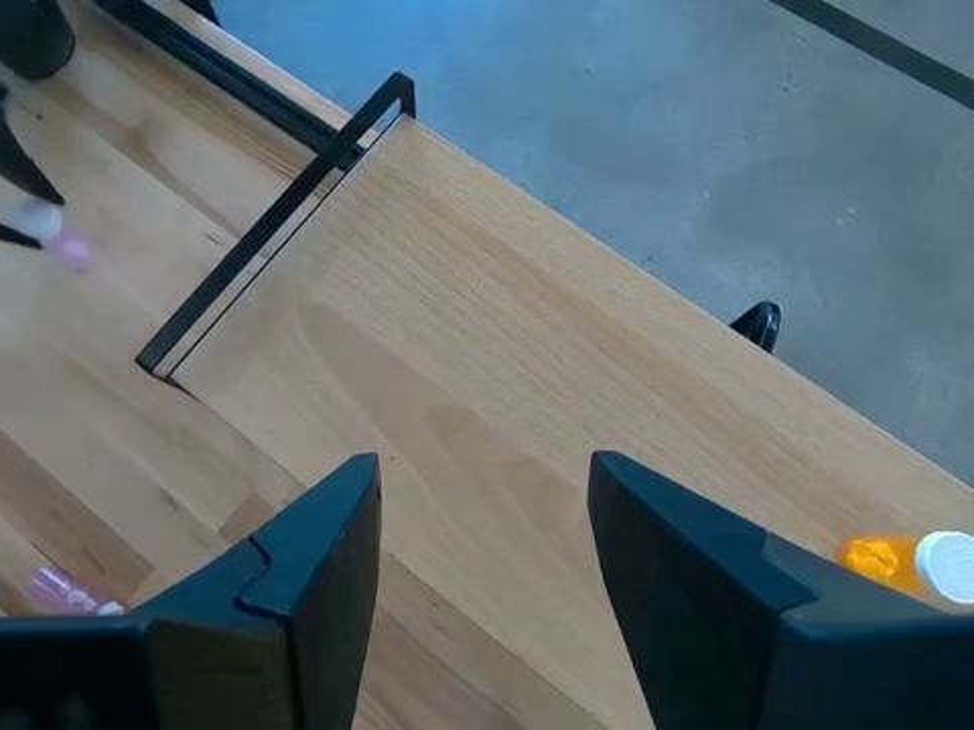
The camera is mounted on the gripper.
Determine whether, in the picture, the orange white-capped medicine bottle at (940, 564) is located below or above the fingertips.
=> below
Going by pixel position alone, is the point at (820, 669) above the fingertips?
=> no
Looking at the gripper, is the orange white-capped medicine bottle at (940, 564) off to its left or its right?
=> right
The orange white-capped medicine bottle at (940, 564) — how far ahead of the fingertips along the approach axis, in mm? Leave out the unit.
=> 113
